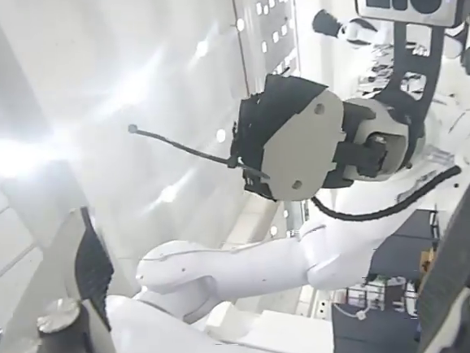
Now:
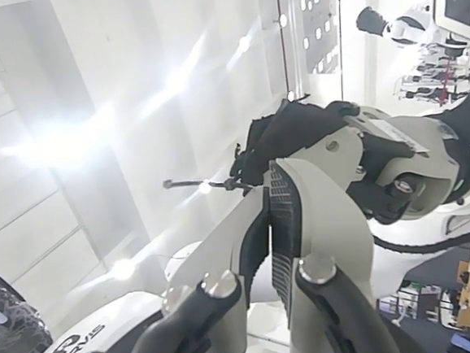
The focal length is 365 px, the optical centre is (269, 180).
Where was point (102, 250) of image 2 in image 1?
hidden
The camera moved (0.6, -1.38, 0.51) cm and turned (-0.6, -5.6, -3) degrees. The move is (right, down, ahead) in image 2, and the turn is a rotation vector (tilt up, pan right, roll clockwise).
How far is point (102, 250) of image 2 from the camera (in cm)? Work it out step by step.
In image 1: hidden, so can't triangulate
Estimated depth ≈ 419.9 cm
